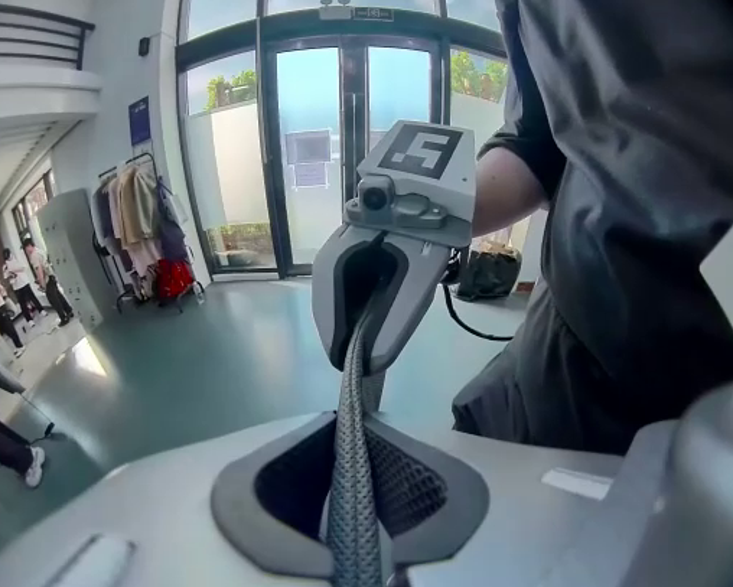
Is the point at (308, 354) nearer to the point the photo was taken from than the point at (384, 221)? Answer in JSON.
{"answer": false}
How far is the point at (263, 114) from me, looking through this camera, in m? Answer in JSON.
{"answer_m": 1.42}
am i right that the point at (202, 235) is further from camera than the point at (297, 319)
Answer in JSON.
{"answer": true}
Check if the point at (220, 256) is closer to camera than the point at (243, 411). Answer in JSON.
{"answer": false}
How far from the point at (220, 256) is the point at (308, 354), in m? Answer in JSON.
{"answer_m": 1.65}
